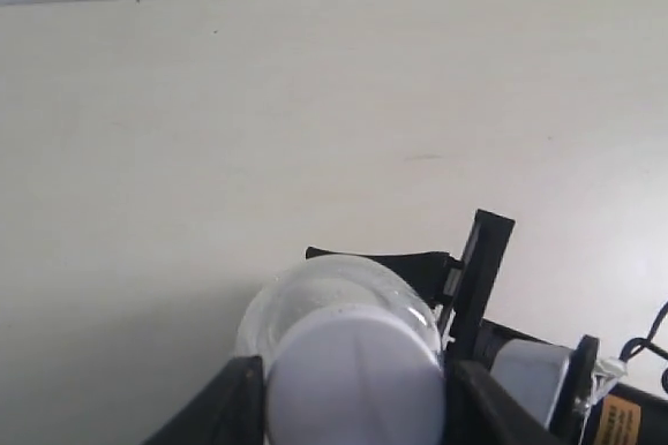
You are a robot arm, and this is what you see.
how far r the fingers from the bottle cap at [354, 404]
0.018 meters

